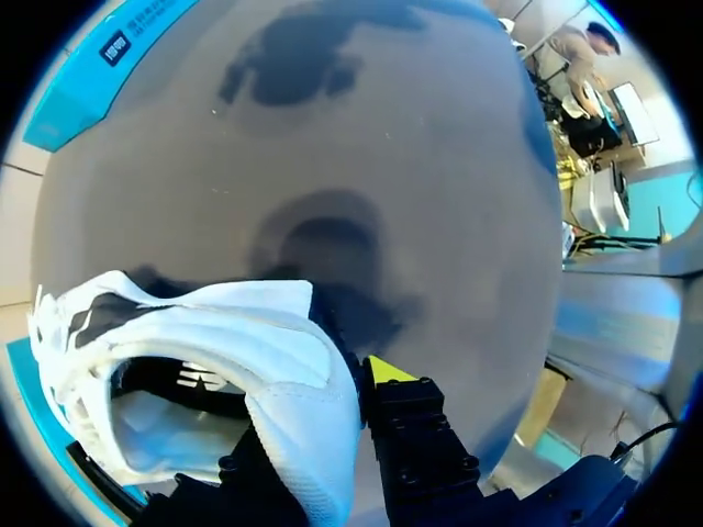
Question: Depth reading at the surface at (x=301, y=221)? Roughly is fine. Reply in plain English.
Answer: From where the picture was taken, the surface at (x=301, y=221) is about 163 mm away.

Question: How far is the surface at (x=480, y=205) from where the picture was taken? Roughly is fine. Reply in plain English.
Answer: Seen from the camera, the surface at (x=480, y=205) lies at a depth of 178 mm.

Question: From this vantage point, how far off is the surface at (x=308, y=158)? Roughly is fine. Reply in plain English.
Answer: The estimated depth of the surface at (x=308, y=158) from the camera is 162 mm.

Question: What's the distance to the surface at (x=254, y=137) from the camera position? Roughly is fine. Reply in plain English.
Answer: The scene depth at the surface at (x=254, y=137) is 157 mm.

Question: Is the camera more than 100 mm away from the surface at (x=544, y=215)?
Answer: yes

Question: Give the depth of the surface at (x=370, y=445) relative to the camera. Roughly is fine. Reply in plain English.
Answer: The distance between the lens and the surface at (x=370, y=445) is 174 mm.

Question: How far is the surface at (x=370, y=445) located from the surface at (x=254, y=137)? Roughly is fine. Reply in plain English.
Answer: A string stretched from the surface at (x=370, y=445) to the surface at (x=254, y=137) would measure 292 mm.

